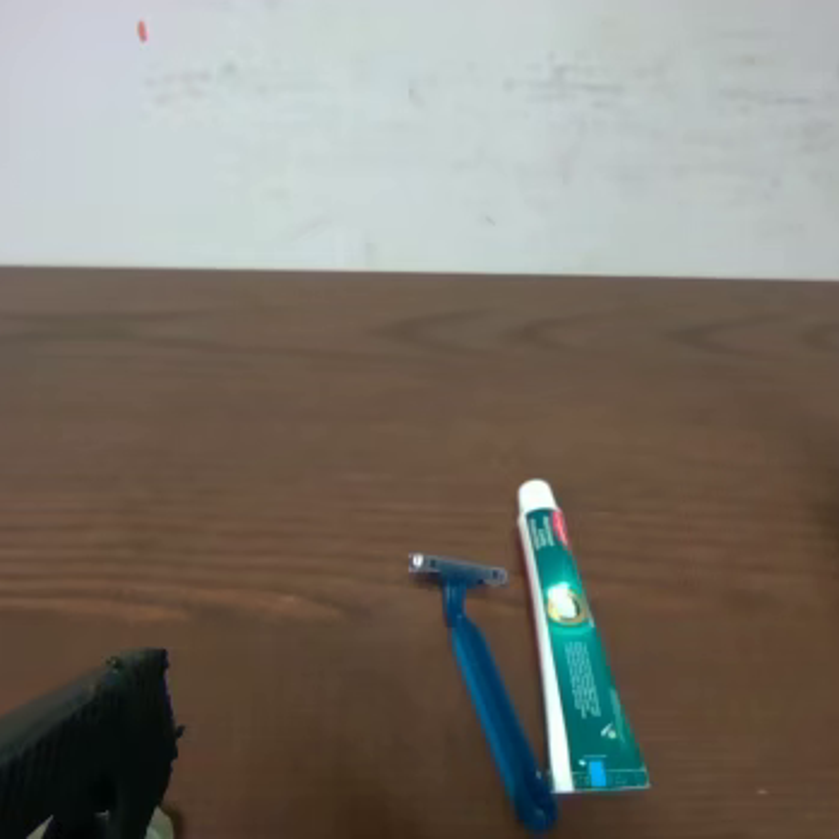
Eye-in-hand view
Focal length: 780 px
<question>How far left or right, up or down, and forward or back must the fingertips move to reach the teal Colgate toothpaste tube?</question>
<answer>right 21 mm / down 146 mm / forward 117 mm</answer>
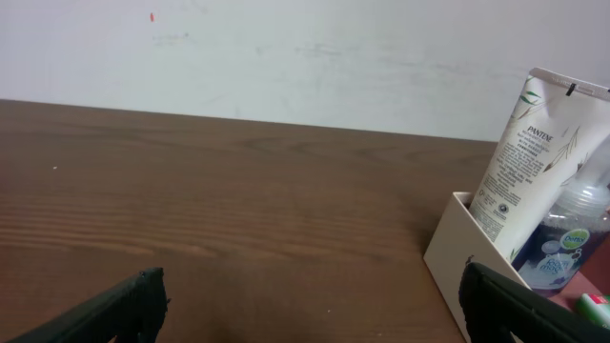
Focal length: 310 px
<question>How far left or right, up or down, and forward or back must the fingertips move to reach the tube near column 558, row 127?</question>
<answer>right 178 mm / up 5 mm / forward 138 mm</answer>
